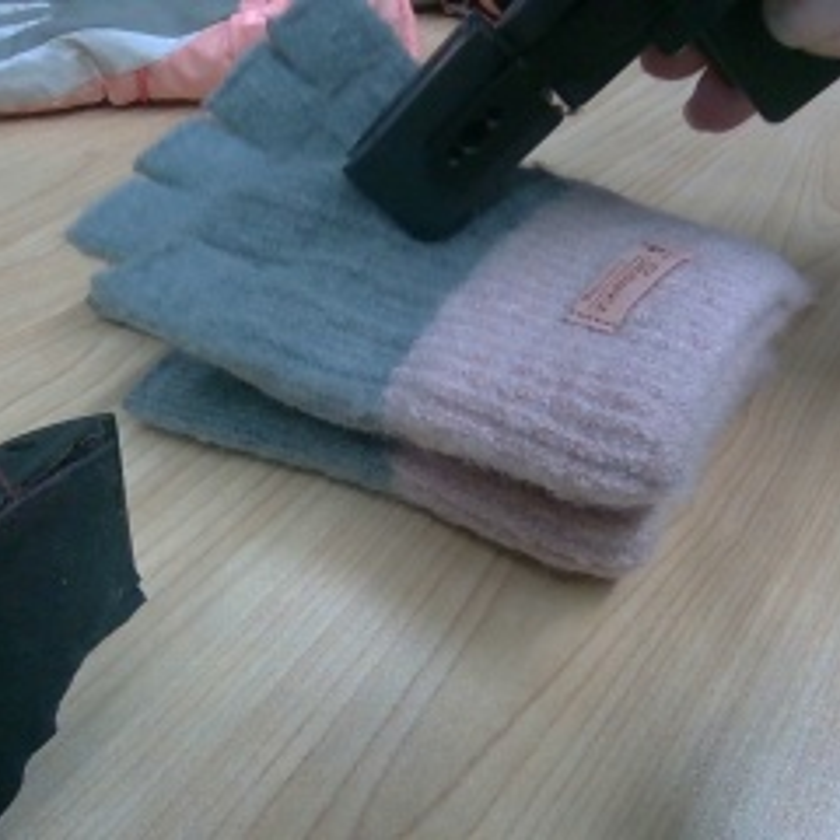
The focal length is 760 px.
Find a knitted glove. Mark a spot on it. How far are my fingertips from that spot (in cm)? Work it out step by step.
Where the fingertips would meet: pixel (496, 464), depth ≈ 11.2 cm
Knitted glove: pixel (194, 400), depth ≈ 16.7 cm
Ahead = object depth − fingertip depth = 16.7 − 11.2 = 5.5 cm
Right of the fingertips ≈ -6.1 cm
Down from the fingertips ≈ -1.1 cm
Straight-line distance = √(ahead² + right² + down²) = √(5.5² + (-6.1)² + (-1.1)²) = 8.3 cm
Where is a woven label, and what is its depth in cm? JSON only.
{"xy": [631, 278], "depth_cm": 14.1}
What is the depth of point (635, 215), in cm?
15.6
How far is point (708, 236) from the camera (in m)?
0.150
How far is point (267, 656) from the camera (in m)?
0.131
